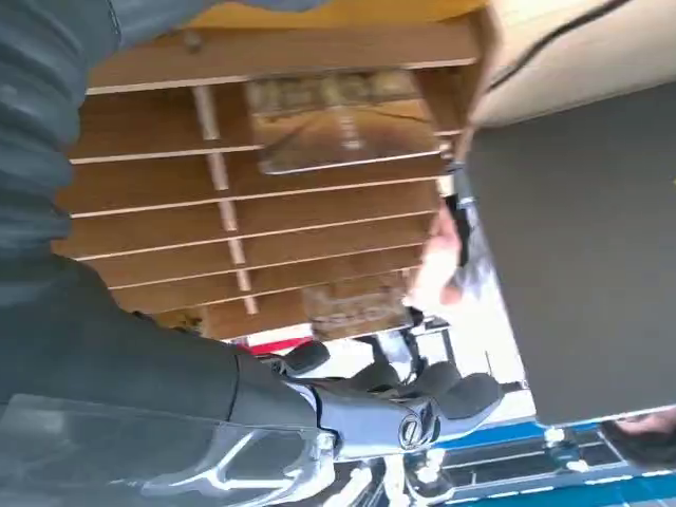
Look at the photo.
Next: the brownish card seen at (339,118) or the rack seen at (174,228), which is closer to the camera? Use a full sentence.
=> Of the rack seen at (174,228) and the brownish card seen at (339,118), the one nearer the lens is the brownish card.
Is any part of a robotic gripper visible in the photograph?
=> Yes, part of a robotic gripper is visible.
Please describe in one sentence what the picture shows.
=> The picture shows a grey and black robotic hand in front of a brown, slatted rack holding card-like items, with a large dark grey panel to the right and a blurred, brightly lit background.
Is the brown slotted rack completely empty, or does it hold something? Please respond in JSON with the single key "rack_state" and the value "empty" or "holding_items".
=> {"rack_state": "holding_items"}
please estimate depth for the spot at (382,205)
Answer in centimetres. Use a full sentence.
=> The camera is separated from the spot at (382,205) by 22.7 centimetres.
